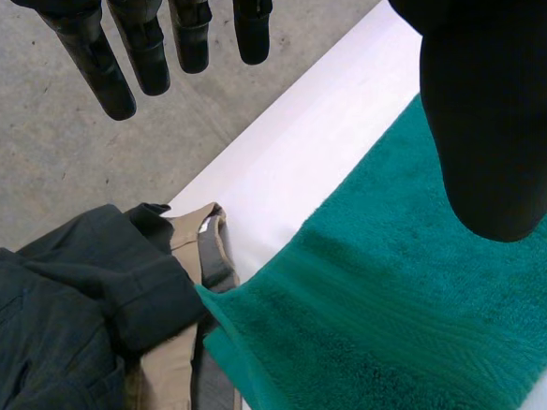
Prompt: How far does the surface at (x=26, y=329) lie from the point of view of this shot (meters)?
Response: 0.227 metres

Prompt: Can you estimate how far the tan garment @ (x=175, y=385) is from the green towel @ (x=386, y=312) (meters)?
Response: 0.136 metres

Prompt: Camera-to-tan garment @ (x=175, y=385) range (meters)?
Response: 0.228 metres

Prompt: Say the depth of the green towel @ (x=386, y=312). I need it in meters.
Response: 0.211 metres

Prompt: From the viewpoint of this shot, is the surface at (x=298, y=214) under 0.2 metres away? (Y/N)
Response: N

